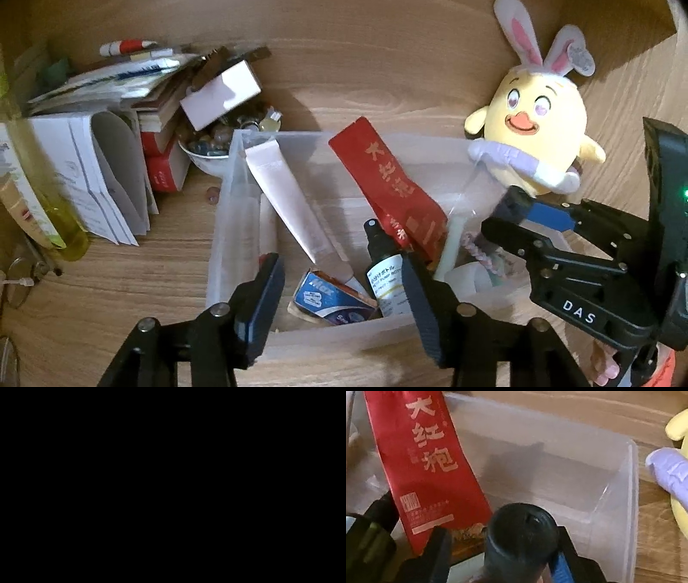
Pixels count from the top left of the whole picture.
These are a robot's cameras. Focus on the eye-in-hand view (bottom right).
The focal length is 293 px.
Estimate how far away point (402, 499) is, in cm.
17.3
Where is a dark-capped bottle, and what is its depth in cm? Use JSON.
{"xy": [515, 561], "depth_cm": 9.7}
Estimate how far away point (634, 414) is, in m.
0.282
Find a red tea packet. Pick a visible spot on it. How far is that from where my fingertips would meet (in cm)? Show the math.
Where the fingertips would meet: pixel (499, 543), depth ≈ 12.9 cm
Red tea packet: pixel (427, 452), depth ≈ 19.0 cm
Forward = object depth − fingertip depth = 19.0 − 12.9 = 6.1 cm
Right of the fingertips ≈ -4.7 cm
Down from the fingertips ≈ -4.4 cm
Straight-line distance = √(forward² + right² + down²) = √(6.1² + (-4.7)² + (-4.4)²) = 8.9 cm
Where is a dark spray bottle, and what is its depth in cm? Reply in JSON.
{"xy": [356, 546], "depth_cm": 14.6}
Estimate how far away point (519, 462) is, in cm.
22.0
